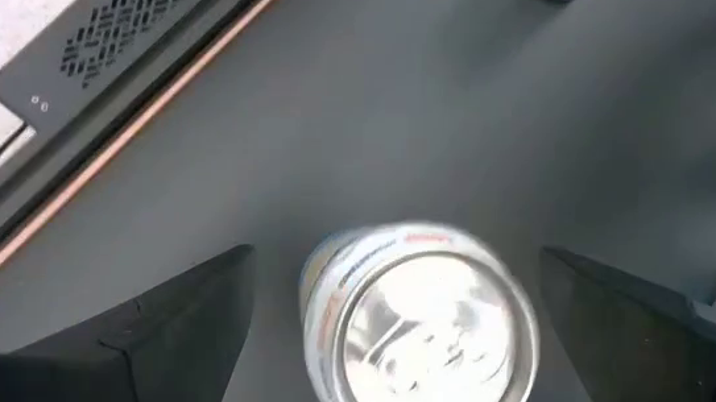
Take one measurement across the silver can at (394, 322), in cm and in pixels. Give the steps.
Real span ≈ 6.2 cm
Edges: (302, 322), (536, 322)
Apparent span = 536 - 302 = 234 px
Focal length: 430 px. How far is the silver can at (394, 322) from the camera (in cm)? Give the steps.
Distance from the camera = focal length × real span / apparent span = 430 × 6.2 / 234 = 11.4 cm
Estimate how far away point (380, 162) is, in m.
0.242
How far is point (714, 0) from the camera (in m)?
0.292
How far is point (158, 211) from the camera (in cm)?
22.0
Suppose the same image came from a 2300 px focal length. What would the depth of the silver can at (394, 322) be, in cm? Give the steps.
Distance from the camera = focal length × real span / apparent span = 2300 × 6.2 / 234 = 60.9 cm
